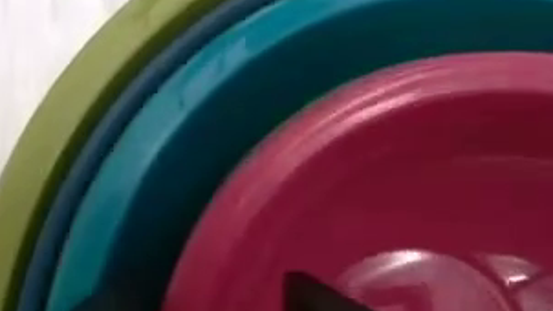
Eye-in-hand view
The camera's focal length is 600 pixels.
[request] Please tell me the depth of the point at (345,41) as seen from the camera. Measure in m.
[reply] approximately 0.111 metres
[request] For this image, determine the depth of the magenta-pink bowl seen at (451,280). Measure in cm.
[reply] approximately 13.0 centimetres
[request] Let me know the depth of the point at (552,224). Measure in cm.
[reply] approximately 12.8 centimetres
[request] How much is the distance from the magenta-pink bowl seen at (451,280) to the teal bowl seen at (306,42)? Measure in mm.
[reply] approximately 59 millimetres
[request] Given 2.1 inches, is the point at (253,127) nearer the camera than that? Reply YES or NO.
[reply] NO
